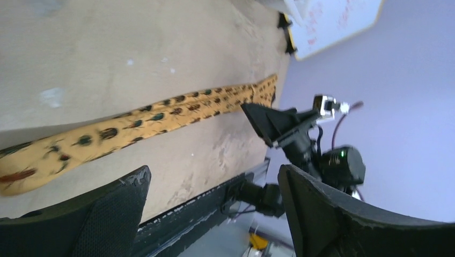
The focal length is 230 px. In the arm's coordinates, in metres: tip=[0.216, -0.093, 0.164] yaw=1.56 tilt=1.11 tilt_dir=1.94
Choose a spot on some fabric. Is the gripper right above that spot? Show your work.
Fabric: pixel (35, 160)
Spot straight below the gripper: (73, 119)
Error right in the image ≈ -0.045 m
Error up in the image ≈ -0.012 m
Image right, in the arm's axes = (cos(yaw), sin(yaw)) = (cos(1.56), sin(1.56)) = (0.011, 1.000)
Image up, in the arm's axes = (-sin(yaw), cos(yaw)) = (-1.000, 0.011)
Move = error right × image right + error up × image up = -0.045 × (0.011, 1.000) + (-0.012) × (-1.000, 0.011) = (0.012, -0.045) m
Target = tip + move = (0.216, -0.093) + (0.012, -0.045) = (0.228, -0.138) m
Distance to move = √(0.012² + (-0.045)²) = 0.047 m
Lined up (within 0.02 m)? 0.047 ≥ 0.02, so no
